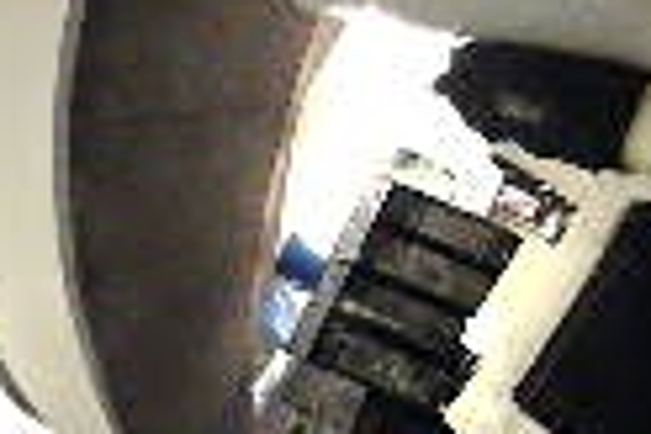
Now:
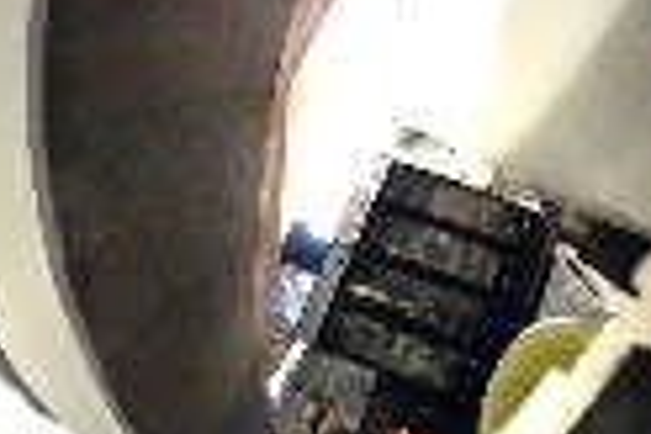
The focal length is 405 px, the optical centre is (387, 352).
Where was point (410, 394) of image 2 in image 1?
[396, 411]
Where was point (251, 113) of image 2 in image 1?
[261, 125]
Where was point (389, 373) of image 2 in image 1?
[377, 389]
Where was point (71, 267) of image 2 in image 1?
[79, 261]
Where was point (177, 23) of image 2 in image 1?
[204, 30]
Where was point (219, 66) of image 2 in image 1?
[238, 76]
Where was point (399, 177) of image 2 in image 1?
[396, 197]
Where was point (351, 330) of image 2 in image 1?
[342, 346]
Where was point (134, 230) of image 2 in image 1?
[142, 233]
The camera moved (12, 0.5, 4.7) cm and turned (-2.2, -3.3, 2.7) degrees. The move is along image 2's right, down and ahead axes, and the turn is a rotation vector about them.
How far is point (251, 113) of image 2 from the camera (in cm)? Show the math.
Same point in image 1: (261, 125)
Lens distortion: too large to triangulate
Estimated depth ~ 217.3 cm
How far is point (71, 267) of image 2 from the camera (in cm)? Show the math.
Same point in image 1: (79, 261)
Lens distortion: too large to triangulate
Estimated depth ~ 145.3 cm
